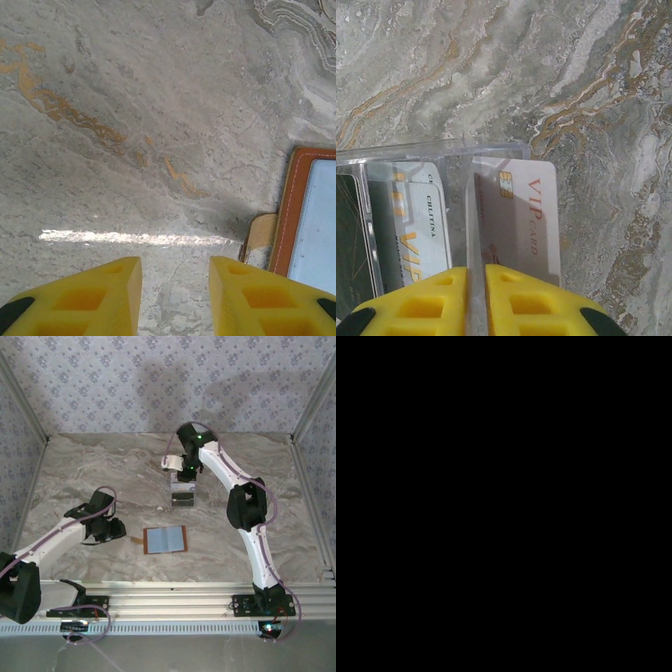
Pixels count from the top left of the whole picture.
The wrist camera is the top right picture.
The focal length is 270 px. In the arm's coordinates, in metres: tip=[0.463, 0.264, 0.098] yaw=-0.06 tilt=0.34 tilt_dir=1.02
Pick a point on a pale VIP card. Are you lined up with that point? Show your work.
Pale VIP card: pixel (518, 217)
Spot straight below the gripper: (451, 208)
Offset right in the picture ≈ 0.018 m
Offset up in the picture ≈ 0.016 m (measured parallel to the ground, though from here the point appears below the landing spot)
Picture right, in the arm's axes = (cos(yaw), sin(yaw)) = (cos(-0.06), sin(-0.06)) = (0.998, -0.060)
Picture up, in the arm's axes = (-sin(yaw), cos(yaw)) = (0.060, 0.998)
Move = offset right × picture right + offset up × picture up = 0.018 × (0.998, -0.060) + 0.016 × (0.060, 0.998) = (0.019, 0.015) m
Target = tip + move = (0.463, 0.264) + (0.019, 0.015) = (0.482, 0.279) m
Length of the move = √(0.019² + 0.015²) = 0.024 m
Lined up (within 0.02 m)? 0.024 ≥ 0.02, so no
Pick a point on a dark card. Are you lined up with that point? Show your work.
Dark card: pixel (339, 239)
Spot straight below the gripper: (451, 208)
Offset right in the picture ≈ -0.059 m
Offset up in the picture ≈ -0.005 m
Picture right, in the arm's axes = (cos(yaw), sin(yaw)) = (cos(-0.06), sin(-0.06)) = (0.998, -0.060)
Picture up, in the arm's axes = (-sin(yaw), cos(yaw)) = (0.060, 0.998)
Move = offset right × picture right + offset up × picture up = -0.059 × (0.998, -0.060) + (-0.005) × (0.060, 0.998) = (-0.059, -0.001) m
Target = tip + move = (0.463, 0.264) + (-0.059, -0.001) = (0.404, 0.263) m
Length of the move = √((-0.059)² + (-0.001)²) = 0.059 m
Lined up (within 0.02 m)? 0.059 ≥ 0.02, so no
